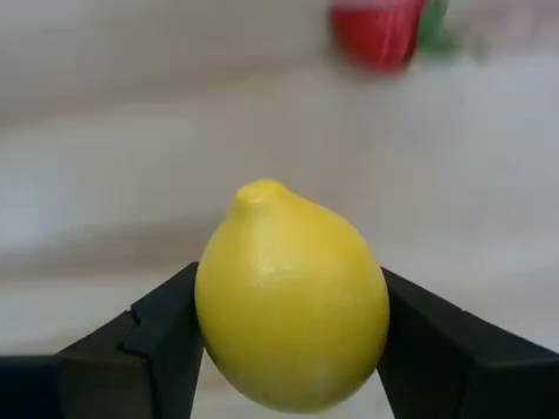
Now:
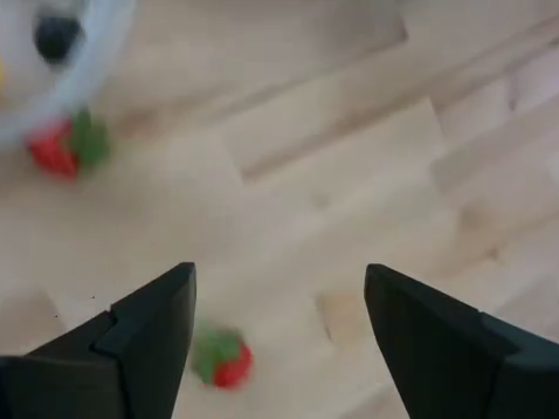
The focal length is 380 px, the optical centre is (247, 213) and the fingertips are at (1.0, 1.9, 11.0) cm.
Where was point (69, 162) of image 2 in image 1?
[402, 48]
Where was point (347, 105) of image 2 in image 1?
out of view
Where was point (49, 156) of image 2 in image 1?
[386, 30]
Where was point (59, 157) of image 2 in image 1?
[395, 35]
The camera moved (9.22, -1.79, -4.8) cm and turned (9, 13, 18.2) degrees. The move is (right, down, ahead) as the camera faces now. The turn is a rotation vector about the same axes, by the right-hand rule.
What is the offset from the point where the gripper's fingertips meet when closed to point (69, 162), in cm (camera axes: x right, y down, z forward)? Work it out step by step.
Match in image 1: (402, 48)
Lens distortion: small
With the camera's turn undone = (402, 48) rotated by (-9, -13, -18.2) degrees = (261, 98)
Disparity in x = 261 − 69 = 192 px
Pixels from centre = 261 − 247 = 14 px
Depth = (focal length × move right − pixels from centre × move ahead) ÷ disparity = (380 × 9.22 − 14 × (-4.8)) ÷ 192 = (3503.6 − (-67.2)) ÷ 192 = 3570.8 ÷ 192 = 18.6 cm
Right of the camera = (x − centre x) × depth ÷ focal length = (69 − 247) × 18.6 ÷ 380 = -8.7 cm
Down from the camera = (y − centre y) × depth ÷ focal length = (162 − 213) × 18.6 ÷ 380 = -2.5 cm
From the fingertips = (right, down, depth) − fingertips = (-8.7, -2.5, 18.6) − (1.0, 1.9, 11.0) = (-9.7, -4.4, 7.6) cm
If I closed now, would that point be between the fingertips? no
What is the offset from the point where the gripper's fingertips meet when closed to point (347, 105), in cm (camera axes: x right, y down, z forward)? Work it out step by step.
Match in image 1: out of view, so can't triangulate
Depth by eye ≈ 28.3 cm
Right of the camera = (x − centre x) × depth ÷ focal length = (347 − 247) × 28.3 ÷ 380 = 7.4 cm
Down from the camera = (y − centre y) × depth ÷ focal length = (105 − 213) × 28.3 ÷ 380 = -8.0 cm
From the fingertips = (right, down, depth) − fingertips = (7.4, -8.0, 28.3) − (1.0, 1.9, 11.0) = (6.4, -9.9, 17.3) cm
If I closed now, would that point be between the fingertips? no
